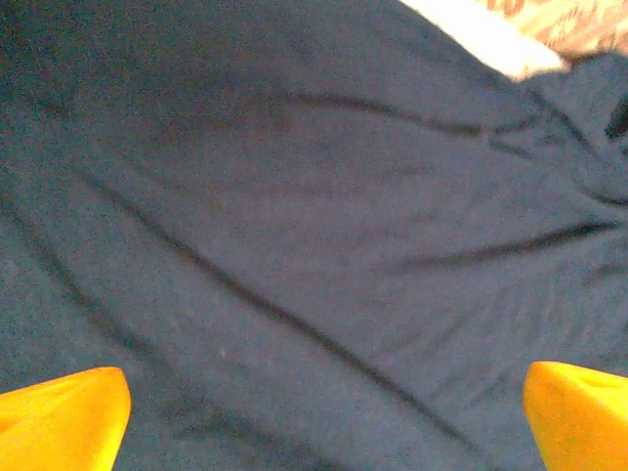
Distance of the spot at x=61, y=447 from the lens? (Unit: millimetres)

73

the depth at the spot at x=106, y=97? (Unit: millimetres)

218

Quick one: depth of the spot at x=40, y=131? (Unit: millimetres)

204

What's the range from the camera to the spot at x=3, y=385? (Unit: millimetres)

182

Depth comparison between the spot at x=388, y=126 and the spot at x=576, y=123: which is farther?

spot at x=576, y=123

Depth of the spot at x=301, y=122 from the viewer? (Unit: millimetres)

262

